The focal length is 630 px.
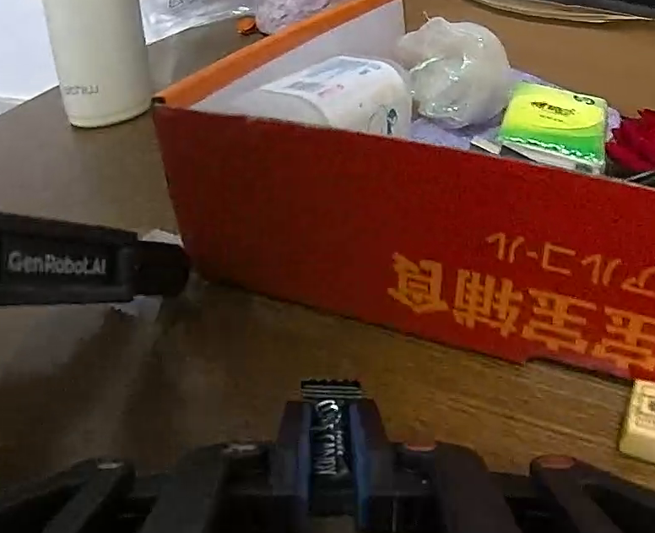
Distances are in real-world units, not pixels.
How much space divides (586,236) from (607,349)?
38 millimetres

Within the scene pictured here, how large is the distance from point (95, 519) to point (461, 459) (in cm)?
5.5

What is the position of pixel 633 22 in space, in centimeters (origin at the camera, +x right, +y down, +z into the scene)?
(17.2, -13.7, 30.5)

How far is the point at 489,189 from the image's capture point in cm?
15.8

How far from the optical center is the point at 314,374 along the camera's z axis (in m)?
0.195

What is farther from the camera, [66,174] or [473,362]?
[66,174]

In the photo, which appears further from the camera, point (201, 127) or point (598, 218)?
point (201, 127)

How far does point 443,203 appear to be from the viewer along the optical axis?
0.167 metres

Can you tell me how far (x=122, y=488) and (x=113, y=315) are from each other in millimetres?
154

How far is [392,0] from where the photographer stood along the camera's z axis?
349 mm

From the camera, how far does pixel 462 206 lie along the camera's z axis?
16.4cm

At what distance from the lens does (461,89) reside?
0.981ft

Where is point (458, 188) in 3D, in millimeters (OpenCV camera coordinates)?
(35, -20, 162)

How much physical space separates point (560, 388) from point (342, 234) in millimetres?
82

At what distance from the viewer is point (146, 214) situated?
28.8cm

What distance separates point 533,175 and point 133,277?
0.109m

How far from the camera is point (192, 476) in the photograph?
8.4 cm

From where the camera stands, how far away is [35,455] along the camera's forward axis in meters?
0.172

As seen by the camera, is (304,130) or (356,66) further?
(356,66)

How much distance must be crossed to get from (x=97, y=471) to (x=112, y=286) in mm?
84

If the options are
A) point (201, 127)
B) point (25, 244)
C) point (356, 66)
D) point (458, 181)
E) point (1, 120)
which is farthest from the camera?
point (1, 120)

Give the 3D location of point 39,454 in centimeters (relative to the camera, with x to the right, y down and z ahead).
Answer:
(-8.8, 5.7, 17.3)

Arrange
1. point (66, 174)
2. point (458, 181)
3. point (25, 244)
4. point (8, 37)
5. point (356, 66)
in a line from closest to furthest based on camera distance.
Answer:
point (25, 244)
point (458, 181)
point (356, 66)
point (66, 174)
point (8, 37)
